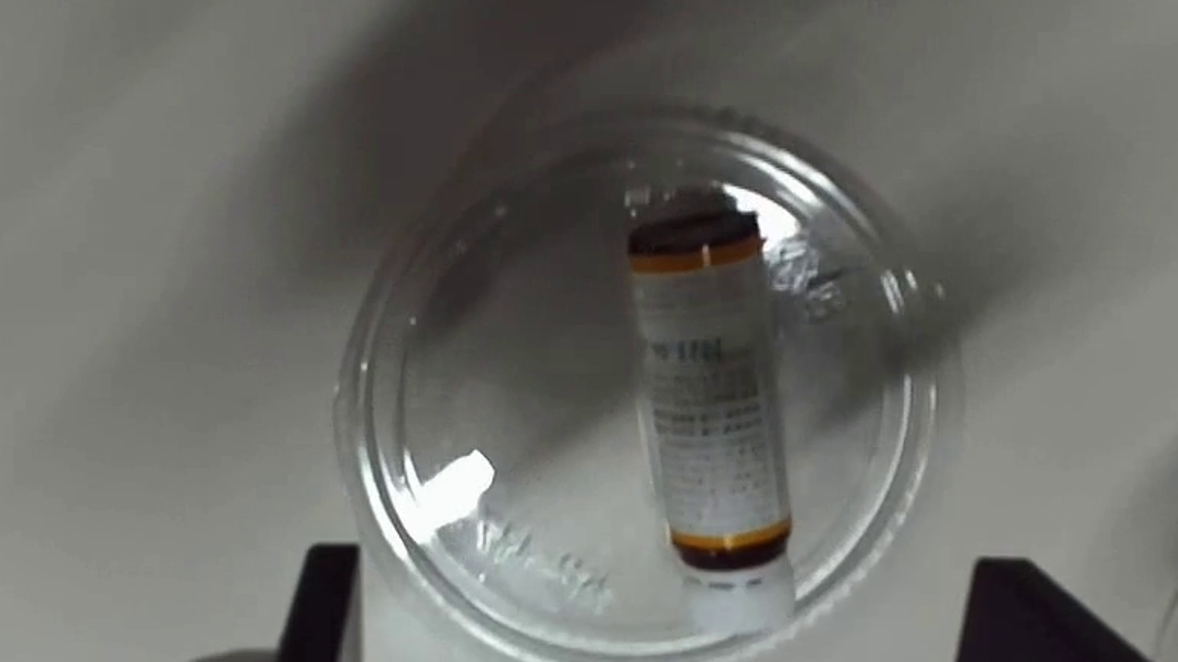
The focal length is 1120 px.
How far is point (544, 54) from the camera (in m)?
0.21
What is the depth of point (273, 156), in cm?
22.0
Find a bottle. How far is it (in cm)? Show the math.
Location: (712, 406)
Edge pixels: (687, 193), (734, 634)
Size in pixels = √((734 - 687)² + (634 - 193)²) = 443 px
Real size ≈ 8.9 cm
Depth = focal length × real size / size in pixels = 1120 × 8.9 / 443 = 22.5 cm
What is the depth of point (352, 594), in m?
0.14
